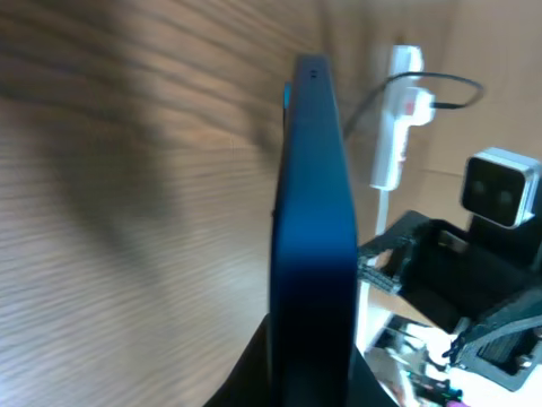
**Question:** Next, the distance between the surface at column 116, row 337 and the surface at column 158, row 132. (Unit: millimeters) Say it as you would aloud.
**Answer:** one hundred eleven millimetres

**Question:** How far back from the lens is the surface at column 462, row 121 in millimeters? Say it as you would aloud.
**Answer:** eight hundred thirty-seven millimetres

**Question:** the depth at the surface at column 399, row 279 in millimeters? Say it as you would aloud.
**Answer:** two hundred sixty-five millimetres

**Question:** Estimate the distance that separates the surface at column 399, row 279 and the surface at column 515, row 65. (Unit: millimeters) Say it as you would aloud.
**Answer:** seven hundred fifty-five millimetres

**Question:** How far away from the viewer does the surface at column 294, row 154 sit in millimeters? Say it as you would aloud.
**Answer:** sixty-nine millimetres

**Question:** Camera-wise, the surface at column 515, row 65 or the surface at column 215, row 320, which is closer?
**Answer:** the surface at column 215, row 320

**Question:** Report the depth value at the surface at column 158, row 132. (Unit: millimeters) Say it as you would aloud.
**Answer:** one hundred ninety-eight millimetres

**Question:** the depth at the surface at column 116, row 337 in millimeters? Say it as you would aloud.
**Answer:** two hundred four millimetres

